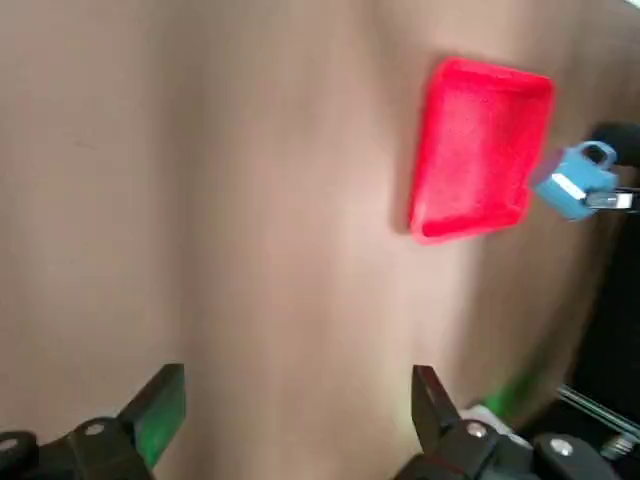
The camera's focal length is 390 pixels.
How far does point (488, 386) lie from the point of view of this shot?
Roughly 97.6 centimeters.

Which has the lower depth value, point (386, 450) or point (526, 373)?
Point (386, 450), by the look of it.

Looking at this photo, what's the depth of point (63, 98)?
I'd say 30.5 centimeters.

